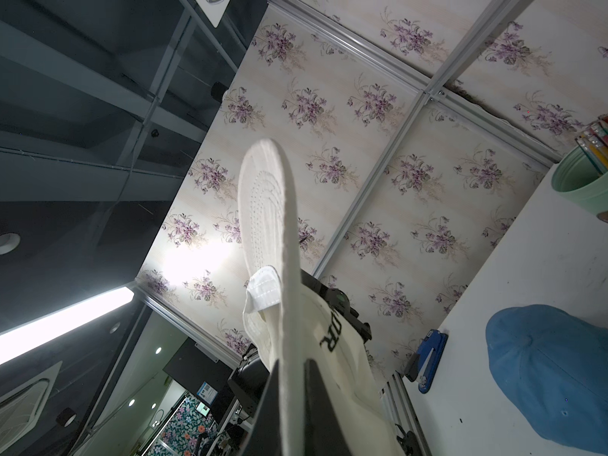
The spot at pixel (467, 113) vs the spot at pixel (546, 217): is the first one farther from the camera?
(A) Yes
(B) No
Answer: (A) Yes
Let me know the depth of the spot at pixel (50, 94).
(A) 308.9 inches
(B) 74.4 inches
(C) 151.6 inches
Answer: (B) 74.4 inches
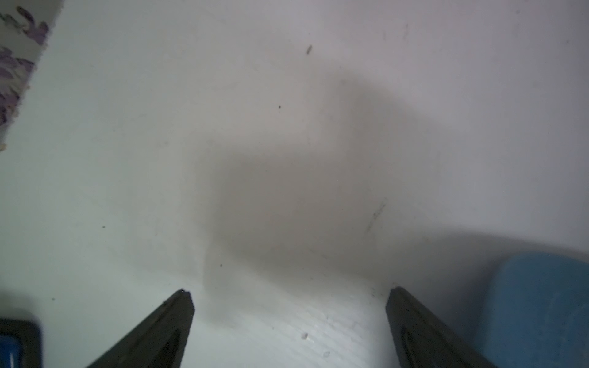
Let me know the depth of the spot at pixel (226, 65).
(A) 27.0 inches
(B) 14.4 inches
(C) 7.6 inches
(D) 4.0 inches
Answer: (D) 4.0 inches
